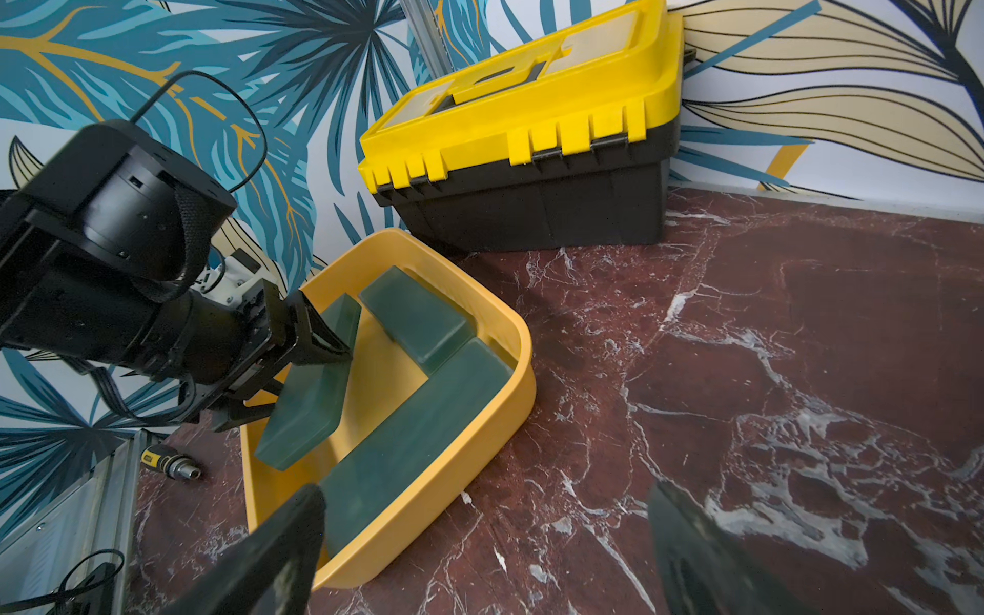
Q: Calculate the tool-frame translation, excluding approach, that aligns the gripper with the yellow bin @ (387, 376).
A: left by 4.5 in and down by 6.4 in
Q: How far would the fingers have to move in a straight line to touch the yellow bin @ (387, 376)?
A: 12.9 in
